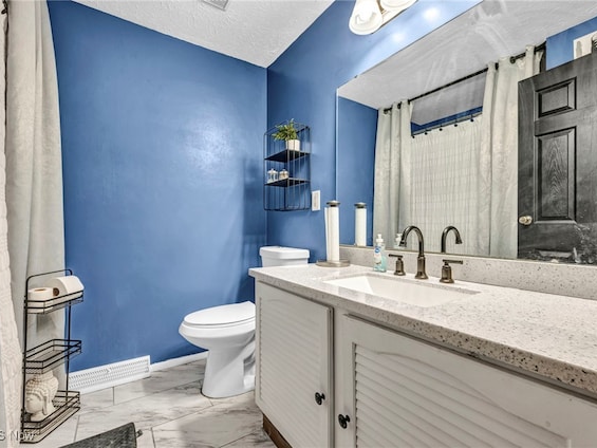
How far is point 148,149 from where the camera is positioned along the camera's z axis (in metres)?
2.12

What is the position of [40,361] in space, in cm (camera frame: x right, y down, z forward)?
(-125, 67, 147)

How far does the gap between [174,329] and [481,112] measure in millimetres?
2307

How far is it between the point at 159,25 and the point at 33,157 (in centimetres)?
123

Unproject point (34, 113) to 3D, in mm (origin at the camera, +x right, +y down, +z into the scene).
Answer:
(-1415, -595, 1630)

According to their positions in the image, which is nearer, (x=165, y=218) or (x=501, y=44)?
(x=501, y=44)

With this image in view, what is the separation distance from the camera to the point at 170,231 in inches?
86.4

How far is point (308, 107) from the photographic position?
207 cm

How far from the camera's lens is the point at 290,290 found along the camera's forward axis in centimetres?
111

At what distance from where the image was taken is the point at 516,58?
97 centimetres

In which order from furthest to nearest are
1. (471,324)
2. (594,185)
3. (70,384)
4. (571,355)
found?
1. (70,384)
2. (594,185)
3. (471,324)
4. (571,355)

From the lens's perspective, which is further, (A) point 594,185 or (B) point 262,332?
(B) point 262,332

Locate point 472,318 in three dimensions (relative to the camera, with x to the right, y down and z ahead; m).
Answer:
(0.38, 0.21, 0.61)

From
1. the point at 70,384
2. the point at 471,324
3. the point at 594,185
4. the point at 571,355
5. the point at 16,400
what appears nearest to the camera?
the point at 571,355

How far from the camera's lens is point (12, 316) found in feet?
3.98

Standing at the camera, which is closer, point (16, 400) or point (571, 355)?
point (571, 355)

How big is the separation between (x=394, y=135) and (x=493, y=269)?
2.56 feet

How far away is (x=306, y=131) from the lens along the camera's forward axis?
2085 mm

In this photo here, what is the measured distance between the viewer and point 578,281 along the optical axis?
782 mm

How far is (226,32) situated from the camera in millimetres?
2120

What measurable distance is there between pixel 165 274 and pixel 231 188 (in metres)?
0.83

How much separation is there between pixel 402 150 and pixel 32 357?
2.22 m

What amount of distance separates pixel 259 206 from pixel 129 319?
1261mm
